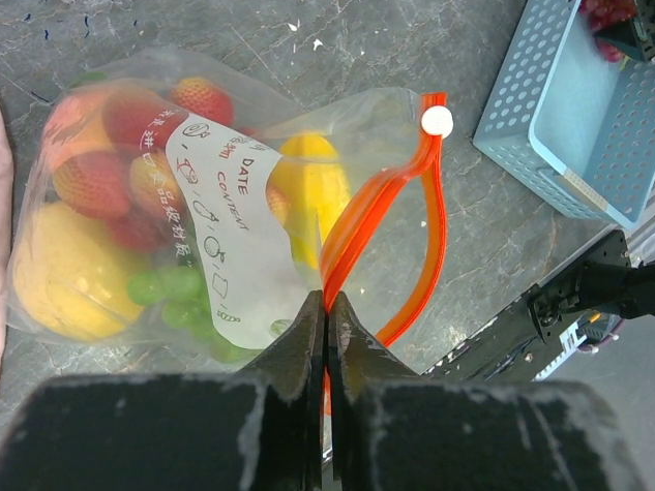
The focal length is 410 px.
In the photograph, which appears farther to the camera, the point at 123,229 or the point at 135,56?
the point at 135,56

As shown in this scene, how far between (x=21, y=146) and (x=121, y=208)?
0.11m

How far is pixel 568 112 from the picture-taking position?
0.49 metres

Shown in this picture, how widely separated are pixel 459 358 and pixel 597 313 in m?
0.25

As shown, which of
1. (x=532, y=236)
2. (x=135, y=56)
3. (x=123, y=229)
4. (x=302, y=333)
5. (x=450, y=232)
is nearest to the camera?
(x=302, y=333)

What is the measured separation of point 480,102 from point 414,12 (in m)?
0.12

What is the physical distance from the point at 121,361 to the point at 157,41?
9.75 inches

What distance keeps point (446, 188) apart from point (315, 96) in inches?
6.76

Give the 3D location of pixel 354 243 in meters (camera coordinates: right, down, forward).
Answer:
(0.010, -0.001, 0.144)

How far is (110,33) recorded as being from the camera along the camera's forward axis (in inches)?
11.50

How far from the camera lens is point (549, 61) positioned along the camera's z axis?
0.37 meters

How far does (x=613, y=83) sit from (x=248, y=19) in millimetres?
486

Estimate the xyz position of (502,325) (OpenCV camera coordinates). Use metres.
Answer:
(0.212, 0.097, 0.485)

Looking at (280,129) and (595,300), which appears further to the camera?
(595,300)

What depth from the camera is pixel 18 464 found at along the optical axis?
0.098 ft

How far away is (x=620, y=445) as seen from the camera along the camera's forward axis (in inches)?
1.18

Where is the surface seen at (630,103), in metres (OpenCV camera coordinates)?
(0.385, -0.180, 0.501)

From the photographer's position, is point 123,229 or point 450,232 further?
point 450,232

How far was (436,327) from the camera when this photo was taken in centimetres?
44.4

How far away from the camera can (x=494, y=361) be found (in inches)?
19.01

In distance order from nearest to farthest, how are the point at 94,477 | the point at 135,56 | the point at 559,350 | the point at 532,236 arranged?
the point at 94,477 < the point at 135,56 < the point at 532,236 < the point at 559,350

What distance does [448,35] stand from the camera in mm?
415

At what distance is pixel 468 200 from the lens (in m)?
0.45
